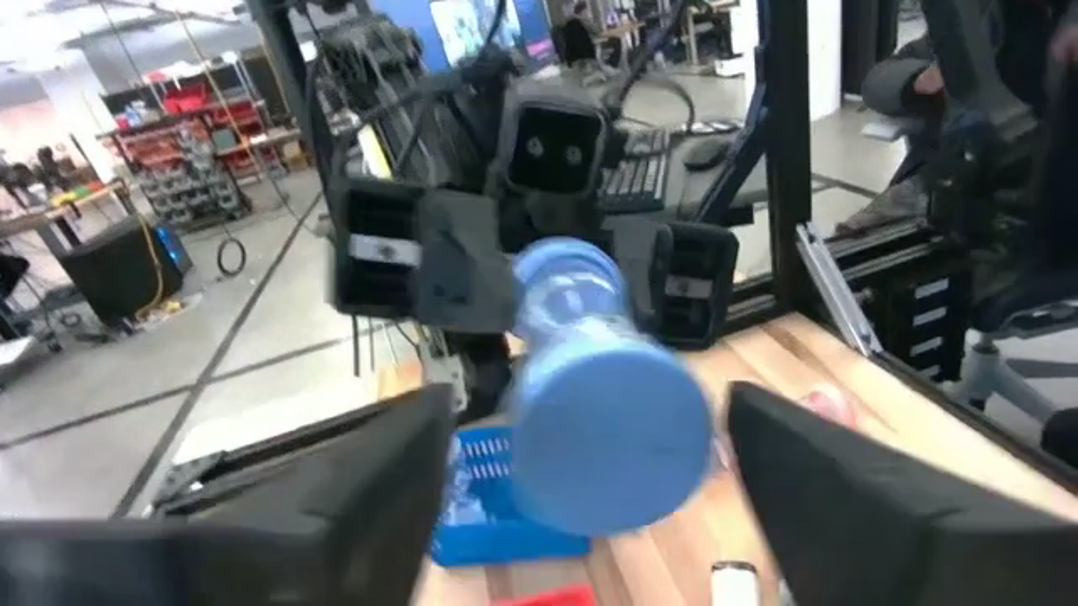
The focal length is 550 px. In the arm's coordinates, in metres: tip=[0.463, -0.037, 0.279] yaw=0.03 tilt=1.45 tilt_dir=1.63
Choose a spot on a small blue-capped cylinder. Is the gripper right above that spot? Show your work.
Small blue-capped cylinder: pixel (608, 401)
Spot straight below the gripper: (594, 403)
Error right in the picture ≈ 0.004 m
Error up in the picture ≈ -0.006 m
Picture right, in the arm's axes = (cos(yaw), sin(yaw)) = (cos(0.03), sin(0.03)) = (1.000, 0.030)
Picture up, in the arm's axes = (-sin(yaw), cos(yaw)) = (-0.030, 1.000)
Move = error right · picture right + error up · picture up = 0.004 · (1.000, 0.030) + (-0.006) · (-0.030, 1.000) = (0.004, -0.006) m
Target = tip + move = (0.463, -0.037) + (0.004, -0.006) = (0.467, -0.043) m
Length of the move = √(0.004² + (-0.006)²) = 0.007 m
Lined up (within 0.02 m)? 0.007 < 0.02, so yes
